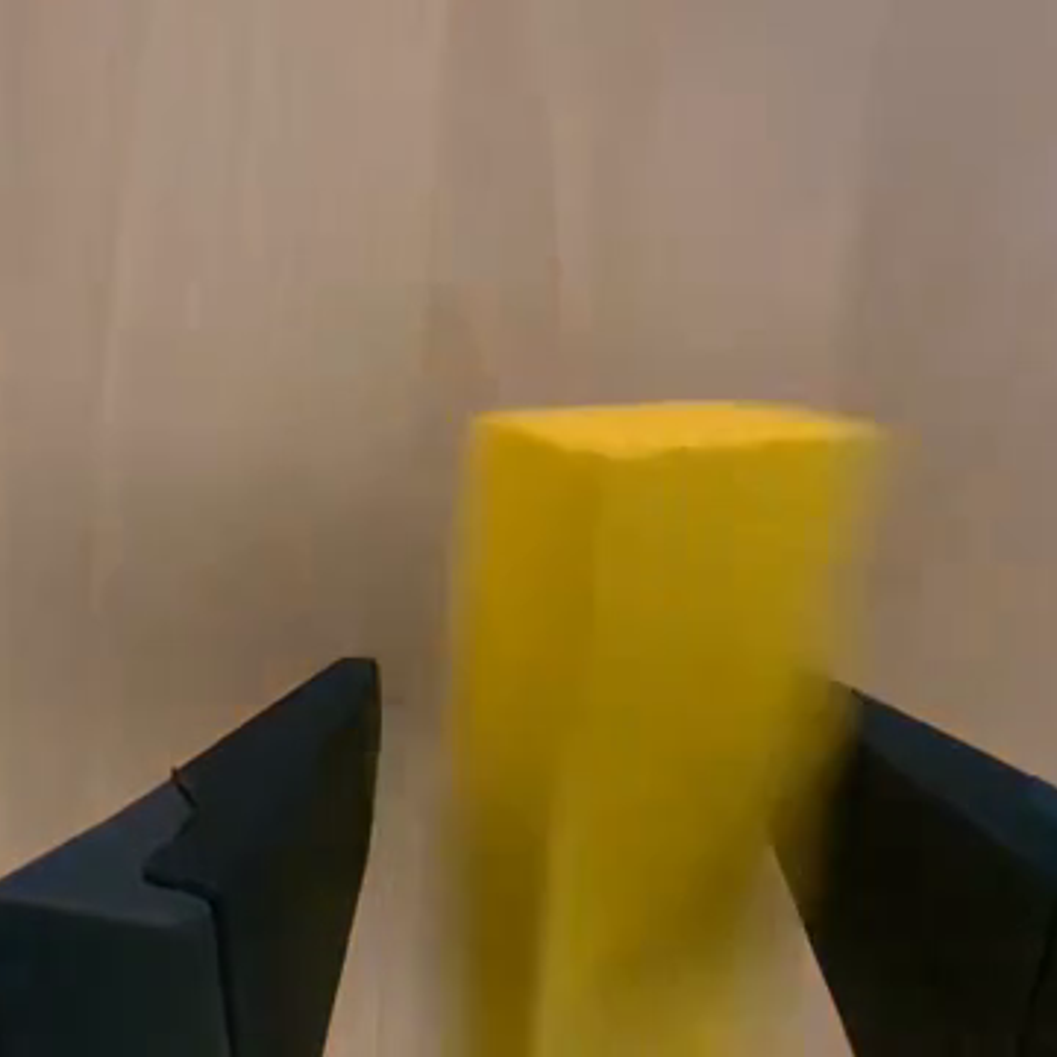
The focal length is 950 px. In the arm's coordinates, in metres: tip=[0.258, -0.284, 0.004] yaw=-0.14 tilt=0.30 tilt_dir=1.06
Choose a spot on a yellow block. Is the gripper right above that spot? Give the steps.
Yellow block: at (641, 732)
Where the gripper would land: (548, 701)
Error right in the picture ~ 0.002 m
Error up in the picture ~ 0.004 m
Picture right, in the arm's axes = (cos(yaw), sin(yaw)) = (cos(-0.14), sin(-0.14)) = (0.990, -0.140)
Picture up, in the arm's axes = (-sin(yaw), cos(yaw)) = (0.140, 0.990)
Move = error right * picture right + error up * picture up = 0.002 * (0.990, -0.140) + 0.004 * (0.140, 0.990) = (0.003, 0.004) m
Target = tip + move = (0.258, -0.284) + (0.003, 0.004) = (0.261, -0.280) m
Length of the move = sqrt(0.003**2 + 0.004**2) = 0.005 m
Lined up (within 0.02 m)? 0.005 < 0.02, so yes
